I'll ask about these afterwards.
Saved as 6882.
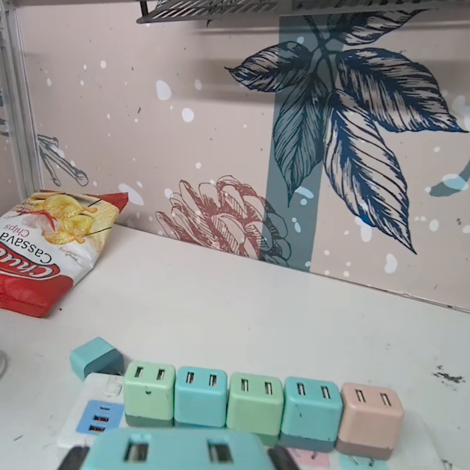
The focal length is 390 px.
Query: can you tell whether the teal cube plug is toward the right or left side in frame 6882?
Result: right
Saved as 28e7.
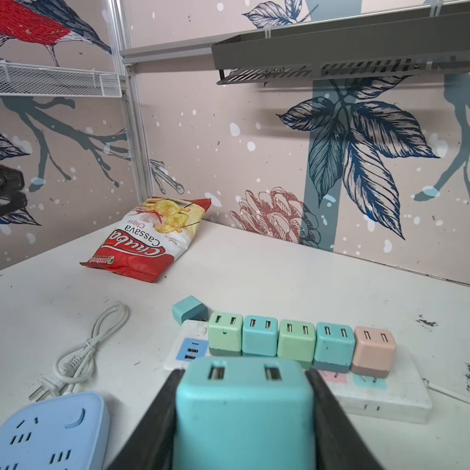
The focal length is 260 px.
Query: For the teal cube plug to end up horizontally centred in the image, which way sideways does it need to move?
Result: left
